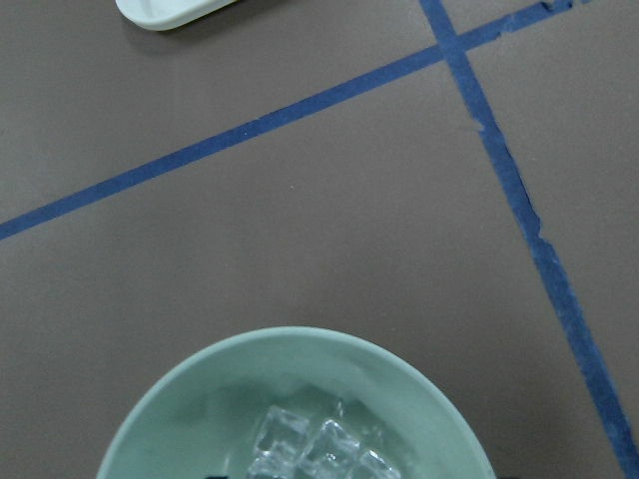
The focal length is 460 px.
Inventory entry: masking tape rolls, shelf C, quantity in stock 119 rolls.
Operator: Give me the range from the camera to the spot seen at (310, 448).
Robot: about 197 mm
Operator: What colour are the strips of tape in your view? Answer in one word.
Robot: Blue
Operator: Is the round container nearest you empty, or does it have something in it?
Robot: It has clear pieces in it
Operator: Hey, which is nearer the camera, point (136, 299) or point (358, 422)?
Robot: point (358, 422)
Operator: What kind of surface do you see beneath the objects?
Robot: A flat grey-brown surface with tape lines
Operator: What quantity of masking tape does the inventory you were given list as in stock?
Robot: 119 rolls
Operator: The pale mint-green bowl seen at (180, 419): less than 98 mm from camera? Reply YES or NO.
Robot: NO
Operator: Are the camera and point (424, 153) separated by more than 100 mm? Reply YES or NO.
Robot: YES
